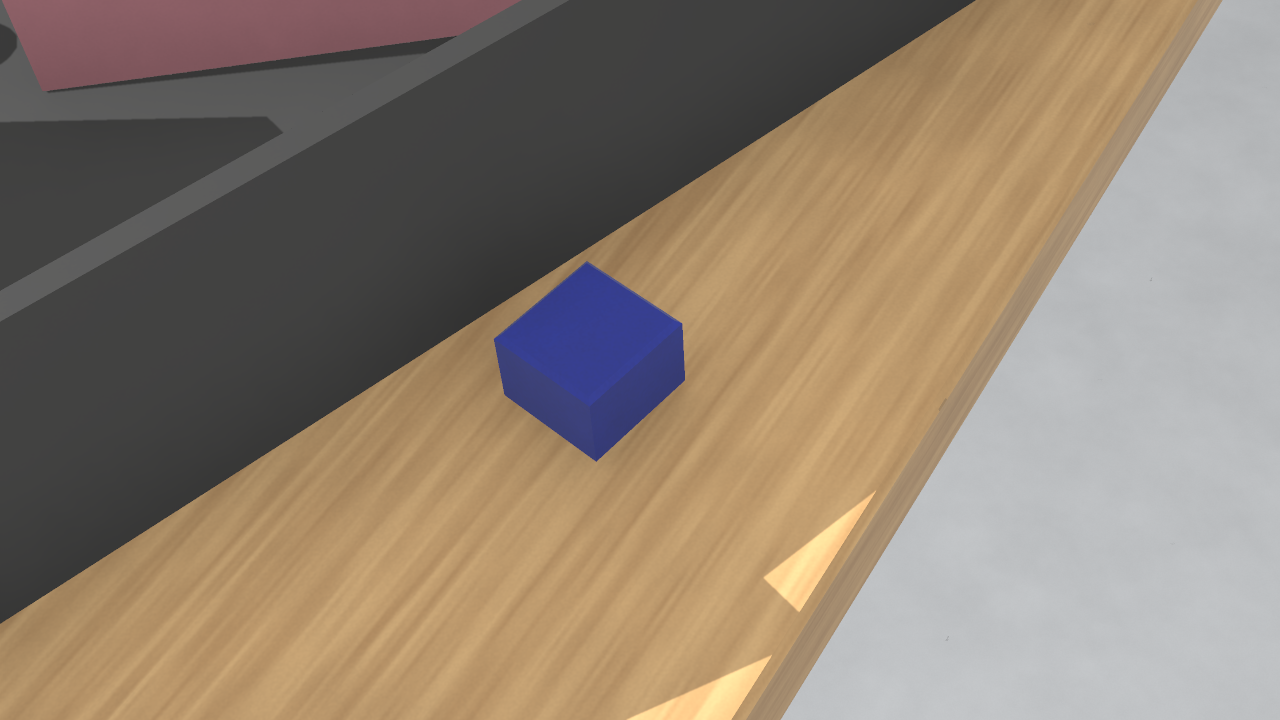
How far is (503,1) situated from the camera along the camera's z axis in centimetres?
44.1

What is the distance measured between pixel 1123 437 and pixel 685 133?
772 mm

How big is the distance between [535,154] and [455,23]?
94 mm

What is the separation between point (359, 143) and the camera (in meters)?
0.328

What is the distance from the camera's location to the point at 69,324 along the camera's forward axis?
0.306m

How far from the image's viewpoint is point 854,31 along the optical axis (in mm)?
421

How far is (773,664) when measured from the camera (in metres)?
0.329

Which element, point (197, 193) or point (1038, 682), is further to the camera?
point (1038, 682)

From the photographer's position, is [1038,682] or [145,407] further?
[1038,682]

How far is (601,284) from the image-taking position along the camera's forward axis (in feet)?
1.192

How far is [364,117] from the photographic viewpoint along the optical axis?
325mm

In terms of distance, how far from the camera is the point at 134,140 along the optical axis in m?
0.429

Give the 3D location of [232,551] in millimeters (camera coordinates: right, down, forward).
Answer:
(-87, 41, 351)

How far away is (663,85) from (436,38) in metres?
0.093

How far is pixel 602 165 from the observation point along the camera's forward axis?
38.5 cm

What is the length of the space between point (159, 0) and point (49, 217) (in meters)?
0.063

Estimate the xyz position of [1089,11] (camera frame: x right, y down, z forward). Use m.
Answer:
(0.122, -0.095, 0.446)

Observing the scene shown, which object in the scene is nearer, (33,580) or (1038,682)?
(33,580)

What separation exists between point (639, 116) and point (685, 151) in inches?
0.95

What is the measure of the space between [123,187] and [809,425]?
0.187 metres

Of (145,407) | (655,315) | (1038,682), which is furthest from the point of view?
(1038,682)

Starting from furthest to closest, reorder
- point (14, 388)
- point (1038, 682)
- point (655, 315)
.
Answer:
point (1038, 682), point (655, 315), point (14, 388)

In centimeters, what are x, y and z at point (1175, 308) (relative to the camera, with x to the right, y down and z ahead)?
(38.0, -3.6, 116.4)
